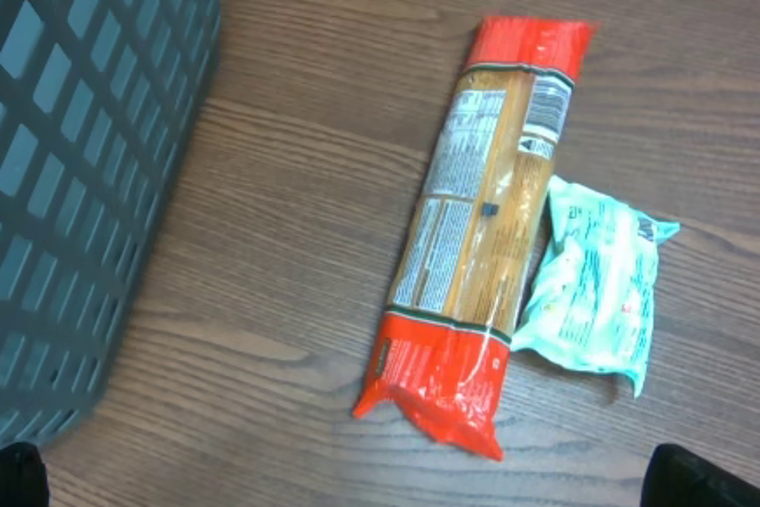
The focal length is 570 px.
Suppose the teal packet at (586,326) is to be moved into the long orange-red package at (446,329)'s column of the photo. Is the needed shift toward the left?
Answer:
yes
Trimming the picture from its right side, which would disappear sooner: the long orange-red package at (446,329) or the teal packet at (586,326)?
Answer:
the teal packet
